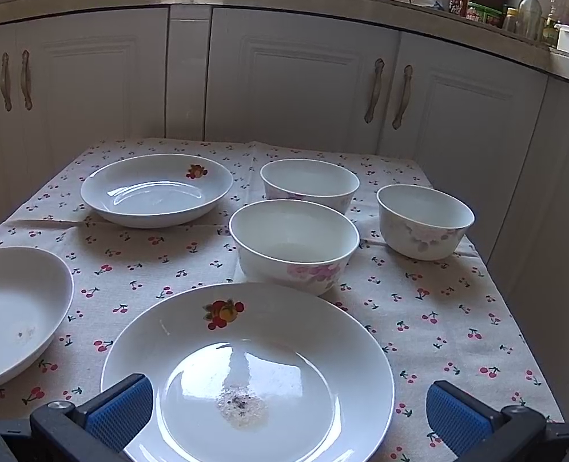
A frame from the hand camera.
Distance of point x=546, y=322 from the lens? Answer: 78.8 cm
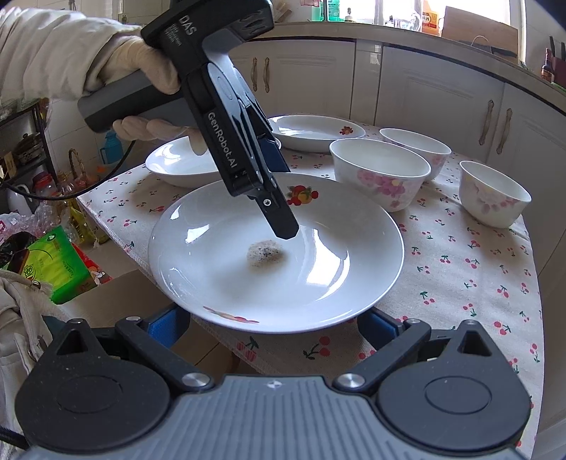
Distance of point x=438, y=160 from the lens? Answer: 28.1 cm
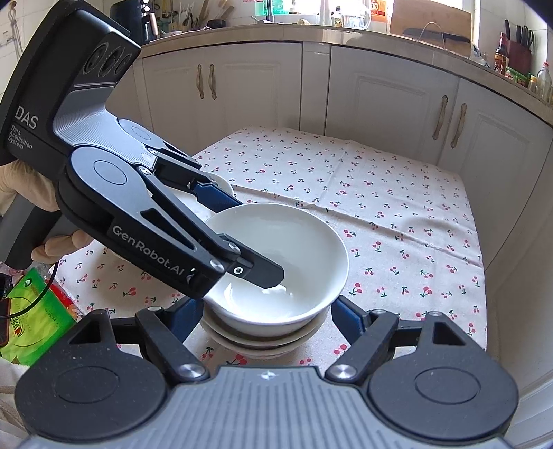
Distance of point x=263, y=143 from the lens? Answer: 55.3 cm
